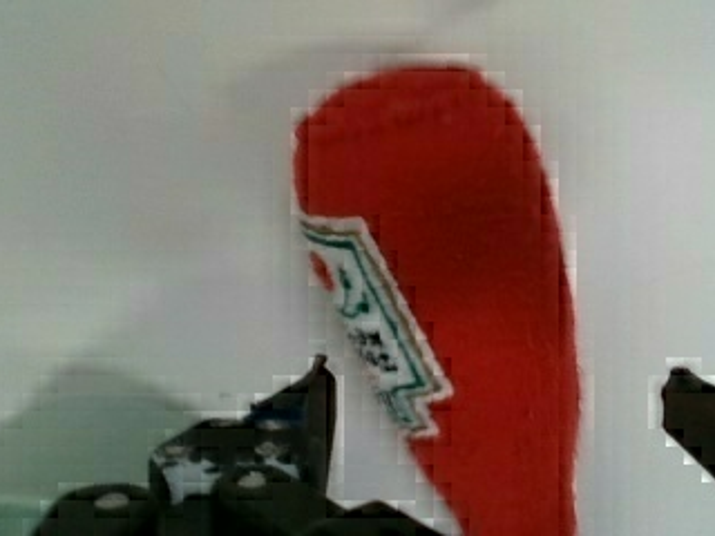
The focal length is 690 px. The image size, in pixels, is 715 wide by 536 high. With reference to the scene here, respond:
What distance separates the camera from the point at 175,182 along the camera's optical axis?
20.1 cm

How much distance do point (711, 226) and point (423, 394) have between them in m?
0.097

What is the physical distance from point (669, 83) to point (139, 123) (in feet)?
0.506

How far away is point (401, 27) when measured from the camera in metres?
0.200

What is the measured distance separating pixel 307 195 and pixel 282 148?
0.018 metres

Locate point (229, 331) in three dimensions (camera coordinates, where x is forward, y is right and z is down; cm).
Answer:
(20.2, -3.8, 1.9)

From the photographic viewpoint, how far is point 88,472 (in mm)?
199

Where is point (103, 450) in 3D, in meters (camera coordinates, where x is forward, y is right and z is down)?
(0.199, -0.073, 0.053)

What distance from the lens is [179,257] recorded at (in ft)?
0.658

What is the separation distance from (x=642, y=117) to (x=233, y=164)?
121 mm

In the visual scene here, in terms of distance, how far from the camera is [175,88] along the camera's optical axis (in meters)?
0.199

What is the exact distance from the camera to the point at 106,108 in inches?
7.82

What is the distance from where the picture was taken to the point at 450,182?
0.193 m

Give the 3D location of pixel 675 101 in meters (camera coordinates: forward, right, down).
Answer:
(0.199, 0.093, -0.048)

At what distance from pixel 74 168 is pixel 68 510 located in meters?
0.129

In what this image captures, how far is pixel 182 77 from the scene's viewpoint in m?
0.199

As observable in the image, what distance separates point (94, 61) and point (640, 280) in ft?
0.559

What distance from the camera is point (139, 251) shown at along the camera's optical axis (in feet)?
0.654
